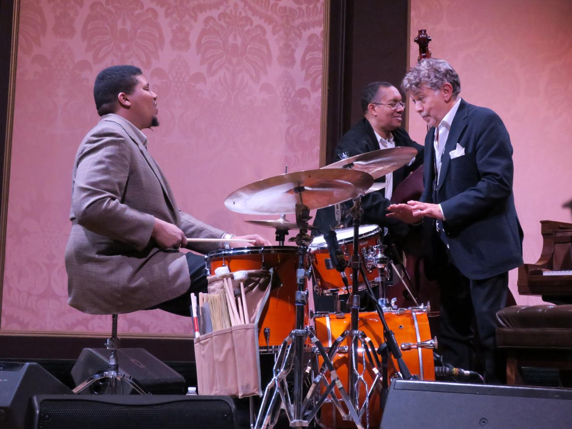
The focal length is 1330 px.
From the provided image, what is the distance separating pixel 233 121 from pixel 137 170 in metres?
3.45

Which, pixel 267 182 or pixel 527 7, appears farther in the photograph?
pixel 527 7

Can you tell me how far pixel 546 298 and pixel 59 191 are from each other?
10.5 ft

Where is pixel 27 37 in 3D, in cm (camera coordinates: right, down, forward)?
(-170, -116, 874)

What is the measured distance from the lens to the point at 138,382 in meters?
5.99

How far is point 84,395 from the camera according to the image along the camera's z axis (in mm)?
3198

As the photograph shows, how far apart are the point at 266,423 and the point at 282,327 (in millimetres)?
576

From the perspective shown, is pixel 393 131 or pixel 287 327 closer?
pixel 287 327

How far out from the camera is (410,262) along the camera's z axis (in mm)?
7100

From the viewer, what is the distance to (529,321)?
612cm

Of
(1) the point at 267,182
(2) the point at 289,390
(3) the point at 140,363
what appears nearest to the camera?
(1) the point at 267,182

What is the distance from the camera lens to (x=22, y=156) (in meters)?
8.62

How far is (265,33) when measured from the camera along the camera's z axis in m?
9.17

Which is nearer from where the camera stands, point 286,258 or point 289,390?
point 286,258

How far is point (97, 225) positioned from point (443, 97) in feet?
6.81

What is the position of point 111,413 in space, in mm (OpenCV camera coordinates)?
(-411, 470, 3135)

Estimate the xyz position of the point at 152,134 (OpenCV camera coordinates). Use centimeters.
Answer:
(-90, -54, 890)

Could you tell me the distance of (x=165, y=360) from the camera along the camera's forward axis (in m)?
8.58

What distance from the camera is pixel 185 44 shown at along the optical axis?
9.06m

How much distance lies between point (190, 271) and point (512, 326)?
60.2 inches

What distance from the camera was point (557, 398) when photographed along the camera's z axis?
2.97 meters

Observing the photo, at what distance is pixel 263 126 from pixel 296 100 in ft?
0.98

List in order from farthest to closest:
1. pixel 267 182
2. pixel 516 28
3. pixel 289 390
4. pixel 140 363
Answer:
pixel 516 28 > pixel 289 390 > pixel 140 363 > pixel 267 182
